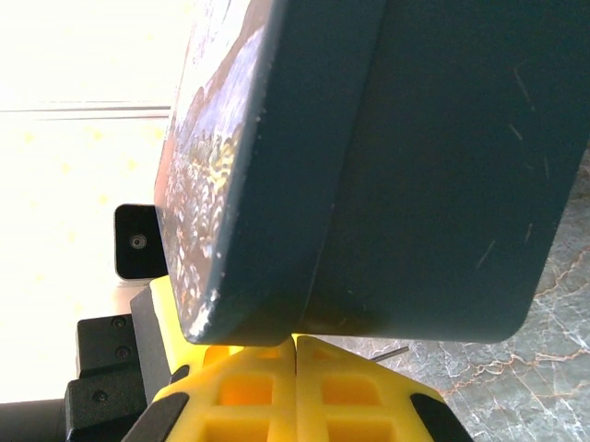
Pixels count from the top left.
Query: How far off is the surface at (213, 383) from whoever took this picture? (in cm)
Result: 6.8 centimeters
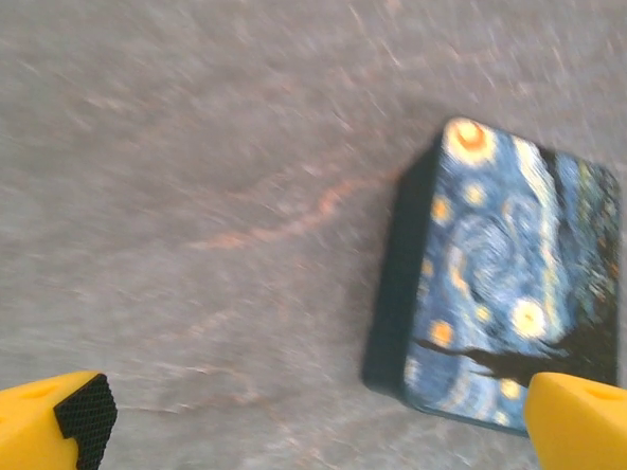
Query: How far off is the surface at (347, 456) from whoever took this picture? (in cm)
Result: 26.2 centimeters
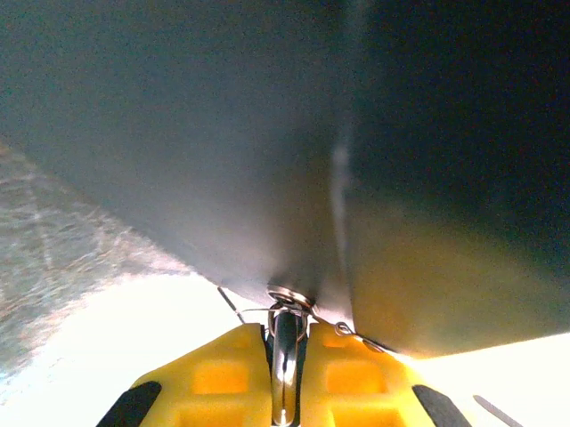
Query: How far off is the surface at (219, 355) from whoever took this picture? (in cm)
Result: 7.4 centimeters
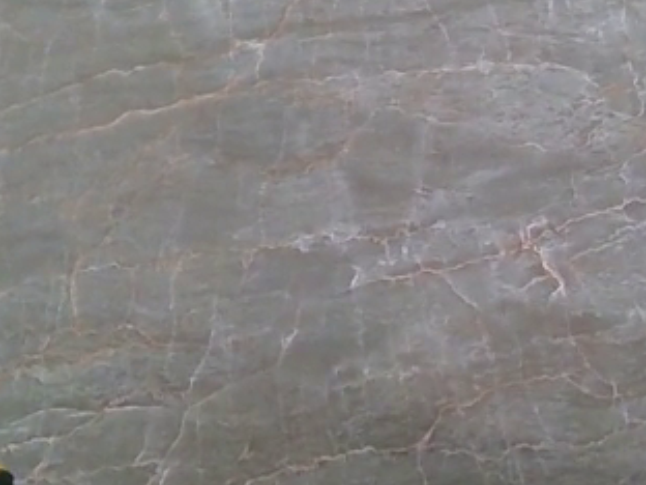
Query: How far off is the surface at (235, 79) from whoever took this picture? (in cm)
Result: 25.2 centimeters
